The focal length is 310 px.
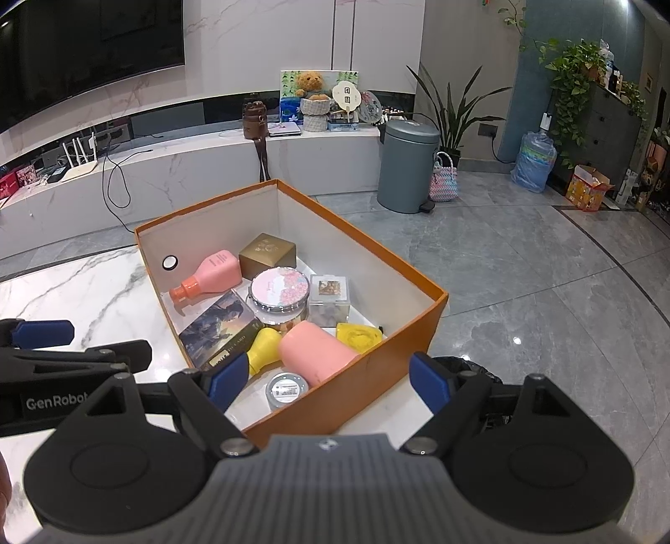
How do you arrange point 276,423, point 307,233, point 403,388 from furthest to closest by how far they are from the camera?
1. point 307,233
2. point 403,388
3. point 276,423

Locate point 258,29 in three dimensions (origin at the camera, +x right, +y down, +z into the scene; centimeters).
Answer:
(-33.4, -113.4, 104.6)

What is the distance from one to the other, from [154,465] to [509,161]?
8.161 feet

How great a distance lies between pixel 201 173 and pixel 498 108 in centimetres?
180.9

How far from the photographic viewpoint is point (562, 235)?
142.2cm

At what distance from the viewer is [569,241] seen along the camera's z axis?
1.386 meters

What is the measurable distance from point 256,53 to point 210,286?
1.296 meters

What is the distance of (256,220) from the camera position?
43.3cm

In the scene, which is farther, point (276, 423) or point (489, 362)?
point (489, 362)

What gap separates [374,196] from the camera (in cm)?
150.4

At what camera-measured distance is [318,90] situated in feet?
4.128

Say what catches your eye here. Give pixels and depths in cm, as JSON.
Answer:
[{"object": "pink cylinder", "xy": [316, 354], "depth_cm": 28.9}, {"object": "card box", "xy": [220, 324], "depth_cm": 32.0}, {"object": "pink bottle", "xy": [214, 274], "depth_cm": 38.9}, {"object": "orange box", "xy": [369, 381], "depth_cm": 26.0}, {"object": "yellow bottle", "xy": [265, 346], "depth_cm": 31.0}, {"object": "marble table", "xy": [84, 289], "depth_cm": 41.1}]

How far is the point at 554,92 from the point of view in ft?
4.977

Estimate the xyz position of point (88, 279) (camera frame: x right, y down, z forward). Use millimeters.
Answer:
(-430, -2, 429)

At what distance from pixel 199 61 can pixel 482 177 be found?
1.823 m

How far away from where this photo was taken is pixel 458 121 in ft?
4.585

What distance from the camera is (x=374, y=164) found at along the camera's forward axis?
56.66 inches
